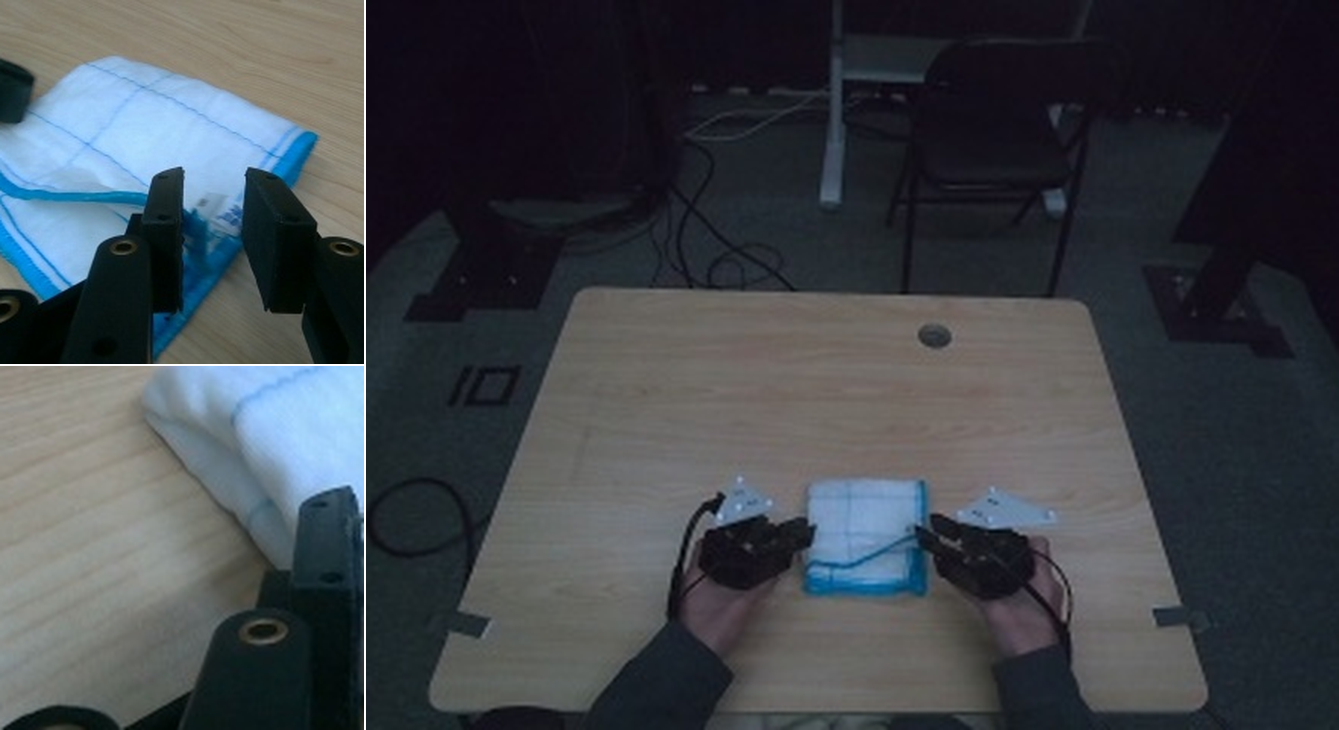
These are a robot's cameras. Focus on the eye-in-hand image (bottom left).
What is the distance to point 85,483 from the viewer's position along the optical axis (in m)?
0.146

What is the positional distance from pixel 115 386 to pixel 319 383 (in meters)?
0.059

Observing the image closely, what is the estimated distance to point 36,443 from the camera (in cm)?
15.2

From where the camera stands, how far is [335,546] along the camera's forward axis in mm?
79

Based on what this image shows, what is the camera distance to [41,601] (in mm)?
130

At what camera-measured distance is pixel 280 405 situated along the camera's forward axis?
125 mm

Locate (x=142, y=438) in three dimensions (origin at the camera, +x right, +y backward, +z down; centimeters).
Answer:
(-0.9, -15.5, -2.8)

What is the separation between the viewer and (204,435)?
138 mm

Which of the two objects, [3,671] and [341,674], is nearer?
[341,674]

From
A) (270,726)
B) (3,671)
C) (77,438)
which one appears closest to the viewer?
(270,726)

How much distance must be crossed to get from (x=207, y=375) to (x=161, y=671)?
6.6 centimetres

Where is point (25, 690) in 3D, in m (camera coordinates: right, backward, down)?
(-0.027, -0.120, 0.026)

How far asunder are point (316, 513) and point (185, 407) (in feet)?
0.196

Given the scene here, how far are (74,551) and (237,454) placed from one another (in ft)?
0.134

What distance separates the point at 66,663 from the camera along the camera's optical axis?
123 millimetres

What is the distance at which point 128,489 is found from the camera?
0.480 feet

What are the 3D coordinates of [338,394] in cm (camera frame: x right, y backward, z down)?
(3.5, -12.9, -3.5)

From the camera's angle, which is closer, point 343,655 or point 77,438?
point 343,655

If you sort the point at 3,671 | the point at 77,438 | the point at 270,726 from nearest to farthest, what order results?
the point at 270,726
the point at 3,671
the point at 77,438

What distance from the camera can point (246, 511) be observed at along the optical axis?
0.136 m

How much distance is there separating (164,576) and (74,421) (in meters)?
0.049

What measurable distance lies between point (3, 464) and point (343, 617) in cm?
10.0

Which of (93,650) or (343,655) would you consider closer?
(343,655)
